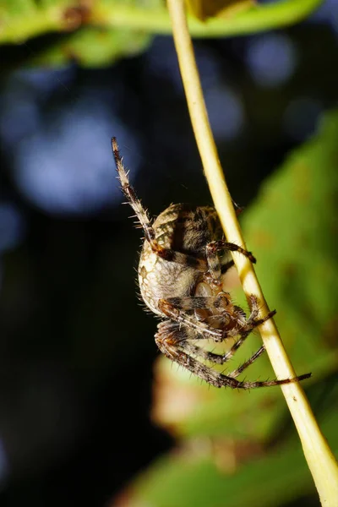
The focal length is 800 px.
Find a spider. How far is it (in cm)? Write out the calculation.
Pixel: (193, 288)
Edge pixels: (113, 138), (238, 388)
Size in the image = √((238 − 113)² + (388 − 138)²) = 280 px
Actual size ≈ 2.7 cm
Distance = focal length × actual size ÷ size in the image = 800 × 2.7 ÷ 280 = 7.7 cm
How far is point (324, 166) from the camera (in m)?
0.082
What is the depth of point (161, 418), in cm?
8.8
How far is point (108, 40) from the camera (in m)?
0.077
